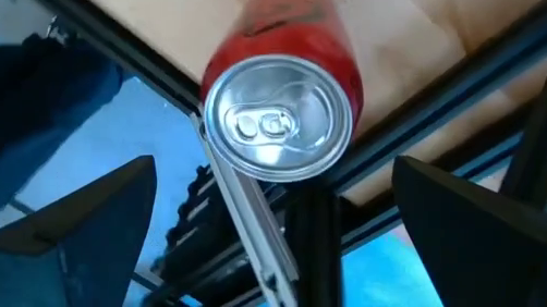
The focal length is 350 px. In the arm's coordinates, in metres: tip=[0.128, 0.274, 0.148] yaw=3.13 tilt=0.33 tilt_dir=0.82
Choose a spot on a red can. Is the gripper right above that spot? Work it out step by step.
Red can: at (281, 89)
Where the gripper would land: (294, 117)
Offset right in the image ≈ -0.006 m
Offset up in the image ≈ 0.010 m
Image right, in the arm's axes = (cos(yaw), sin(yaw)) = (cos(3.13), sin(3.13)) = (-1.000, 0.012)
Image up, in the arm's axes = (-sin(yaw), cos(yaw)) = (-0.012, -1.000)
Move = offset right × image right + offset up × image up = -0.006 × (-1.000, 0.012) + 0.010 × (-0.012, -1.000) = (0.006, -0.010) m
Target = tip + move = (0.128, 0.274) + (0.006, -0.010) = (0.134, 0.264) m
Distance to move = √(0.006² + (-0.010)²) = 0.012 m
Lined up (within 0.02 m)? 0.012 < 0.02, so yes
